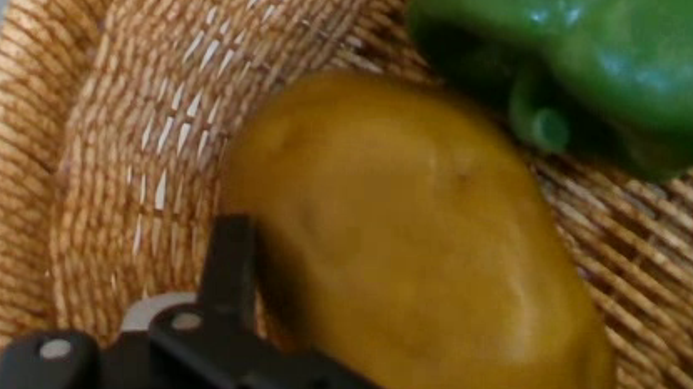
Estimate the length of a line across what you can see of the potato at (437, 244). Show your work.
Physical size ≈ 5.6 cm
Edge pixels: (266, 307), (549, 204)
Size in pixels = √((549 - 266)² + (307 - 204)²) = 301 px
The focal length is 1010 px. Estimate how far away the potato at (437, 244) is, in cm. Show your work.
Distance from the camera = focal length × physical size / size in pixels = 1010 × 5.6 / 301 = 18.8 cm
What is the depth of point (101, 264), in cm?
21.0
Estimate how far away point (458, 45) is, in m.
0.205
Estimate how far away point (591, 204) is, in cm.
22.5
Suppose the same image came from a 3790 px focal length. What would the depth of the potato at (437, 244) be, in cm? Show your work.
Distance from the camera = focal length × physical size / size in pixels = 3790 × 5.6 / 301 = 70.5 cm
